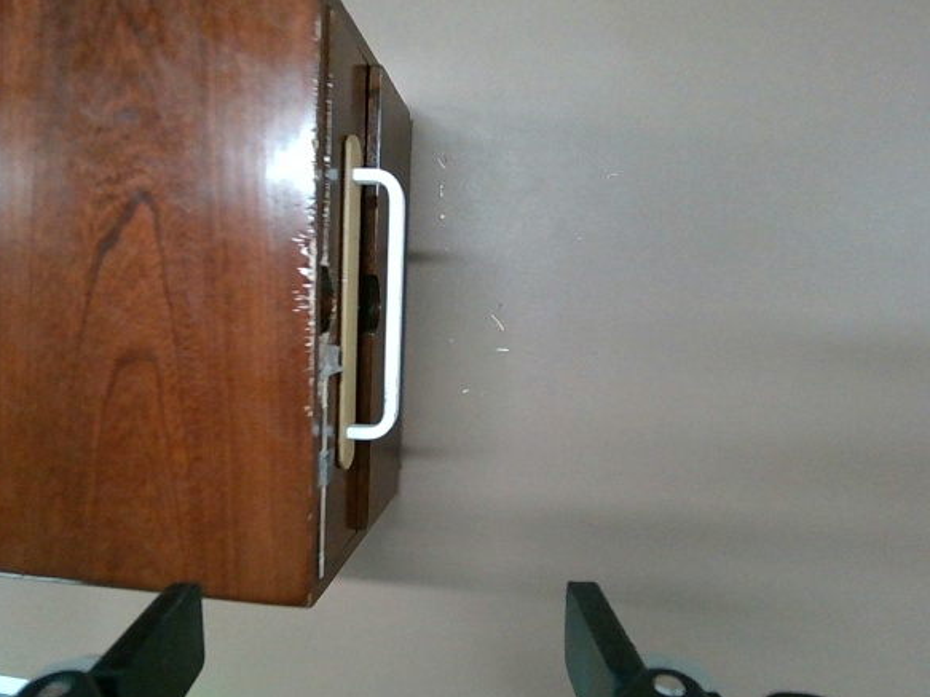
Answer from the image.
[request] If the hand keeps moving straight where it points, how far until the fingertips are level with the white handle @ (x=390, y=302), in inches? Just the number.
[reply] 8.6
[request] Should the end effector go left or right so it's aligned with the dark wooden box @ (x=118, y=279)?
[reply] left
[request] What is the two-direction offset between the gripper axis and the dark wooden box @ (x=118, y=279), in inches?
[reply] 6.4 to the left and 3.7 up
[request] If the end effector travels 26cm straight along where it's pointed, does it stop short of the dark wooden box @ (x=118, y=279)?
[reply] No
